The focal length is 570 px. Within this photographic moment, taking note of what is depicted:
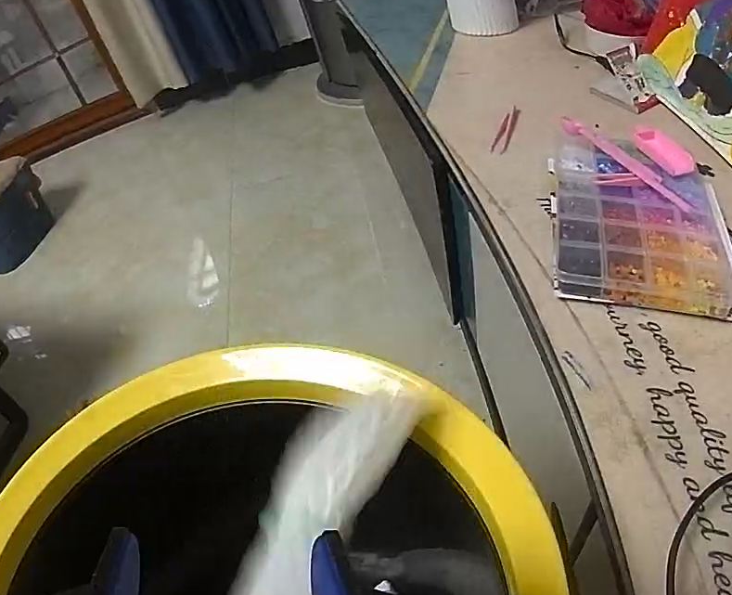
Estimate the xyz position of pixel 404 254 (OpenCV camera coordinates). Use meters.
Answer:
(0.078, -0.085, 1.122)

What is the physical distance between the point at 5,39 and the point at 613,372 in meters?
2.43

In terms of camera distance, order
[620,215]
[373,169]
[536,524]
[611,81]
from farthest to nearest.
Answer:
[373,169] > [611,81] > [620,215] > [536,524]

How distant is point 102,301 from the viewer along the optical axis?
47.20 inches

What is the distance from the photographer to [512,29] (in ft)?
2.44

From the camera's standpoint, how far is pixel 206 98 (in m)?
1.93

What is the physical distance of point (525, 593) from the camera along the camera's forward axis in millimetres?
172

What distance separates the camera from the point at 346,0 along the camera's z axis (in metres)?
1.01

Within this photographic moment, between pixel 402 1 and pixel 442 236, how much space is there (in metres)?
0.54

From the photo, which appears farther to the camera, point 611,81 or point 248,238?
point 248,238

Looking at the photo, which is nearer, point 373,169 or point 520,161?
point 520,161

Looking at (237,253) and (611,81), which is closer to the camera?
(611,81)

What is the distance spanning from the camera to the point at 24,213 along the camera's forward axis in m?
1.40

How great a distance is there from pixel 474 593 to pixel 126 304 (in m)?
1.13

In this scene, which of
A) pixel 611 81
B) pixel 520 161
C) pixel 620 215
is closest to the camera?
pixel 620 215

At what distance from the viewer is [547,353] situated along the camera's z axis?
357 mm

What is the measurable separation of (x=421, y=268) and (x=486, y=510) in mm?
892

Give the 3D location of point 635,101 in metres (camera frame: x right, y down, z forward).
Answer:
(0.296, -0.217, 0.539)

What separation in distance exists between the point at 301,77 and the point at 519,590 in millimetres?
1939

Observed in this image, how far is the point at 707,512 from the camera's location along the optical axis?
251 mm

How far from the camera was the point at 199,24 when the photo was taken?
5.453 ft

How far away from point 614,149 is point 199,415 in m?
0.39

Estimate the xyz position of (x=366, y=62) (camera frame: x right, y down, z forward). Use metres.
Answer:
(0.019, -0.376, 0.861)
